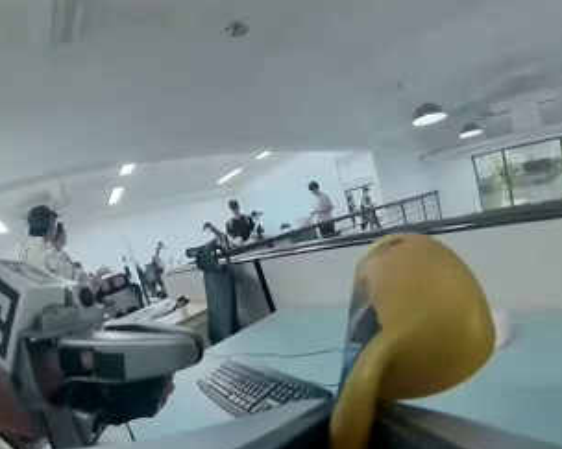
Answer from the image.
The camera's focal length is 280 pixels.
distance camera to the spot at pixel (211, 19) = 2.88 meters.
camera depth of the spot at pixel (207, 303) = 1.63 meters.
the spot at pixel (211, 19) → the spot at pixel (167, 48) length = 0.59 meters.
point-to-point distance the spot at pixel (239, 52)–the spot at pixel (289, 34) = 0.69 meters.
